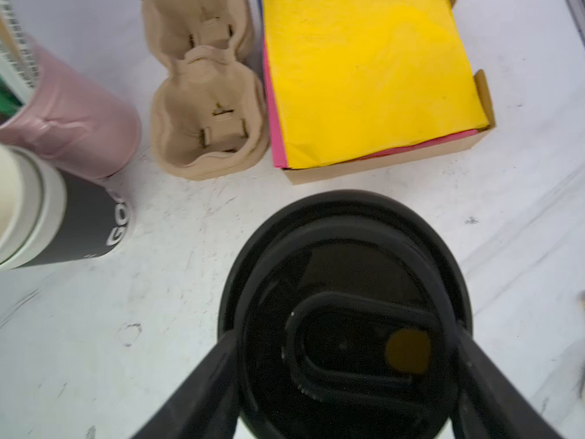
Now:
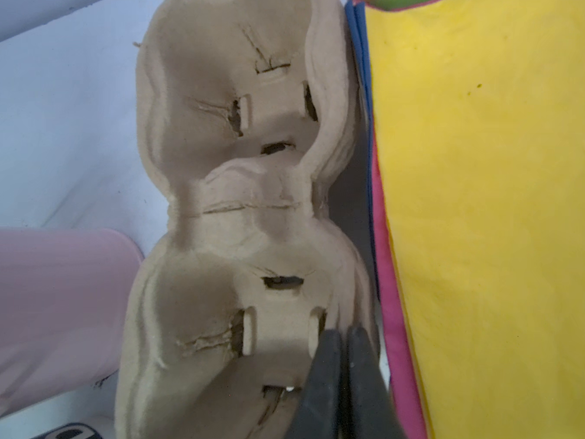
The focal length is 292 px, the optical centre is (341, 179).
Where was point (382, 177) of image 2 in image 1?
[267, 47]
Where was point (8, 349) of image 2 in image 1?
[92, 110]
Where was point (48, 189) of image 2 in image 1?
hidden
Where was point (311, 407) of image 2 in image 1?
on the gripper
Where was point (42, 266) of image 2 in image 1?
[97, 86]
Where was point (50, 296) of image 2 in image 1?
[103, 99]
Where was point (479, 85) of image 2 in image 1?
[306, 19]
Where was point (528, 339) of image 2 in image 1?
[313, 95]
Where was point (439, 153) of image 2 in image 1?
[289, 41]
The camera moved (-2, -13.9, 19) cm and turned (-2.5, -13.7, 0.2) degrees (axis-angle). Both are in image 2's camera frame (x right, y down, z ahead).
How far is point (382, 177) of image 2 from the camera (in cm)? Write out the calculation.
Match in image 1: (267, 47)
Lens distortion: small, but non-square pixels can throw off triangulation
Depth by eye ≈ 11.4 cm
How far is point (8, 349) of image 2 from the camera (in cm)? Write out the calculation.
Match in image 1: (92, 110)
Lens distortion: small, but non-square pixels can throw off triangulation
Depth by eye ≈ 12.3 cm
